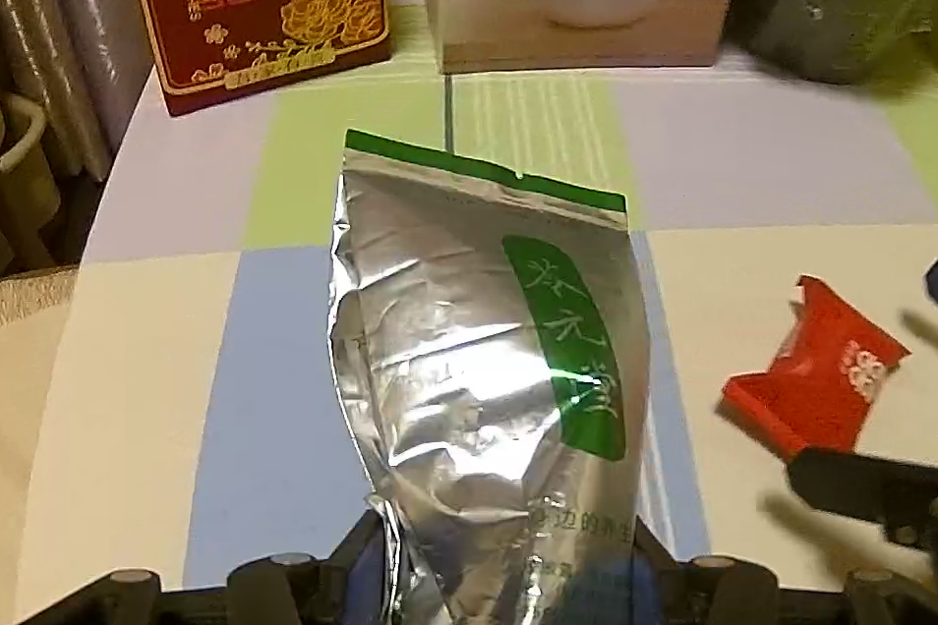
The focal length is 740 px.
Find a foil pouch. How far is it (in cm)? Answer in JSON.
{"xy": [484, 291], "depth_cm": 14.7}
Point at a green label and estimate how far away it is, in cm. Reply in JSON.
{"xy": [577, 349], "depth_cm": 14.2}
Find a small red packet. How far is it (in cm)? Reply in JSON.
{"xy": [817, 393], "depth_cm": 20.3}
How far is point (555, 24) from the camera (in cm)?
29.5
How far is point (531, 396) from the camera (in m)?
0.14
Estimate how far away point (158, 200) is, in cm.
25.9
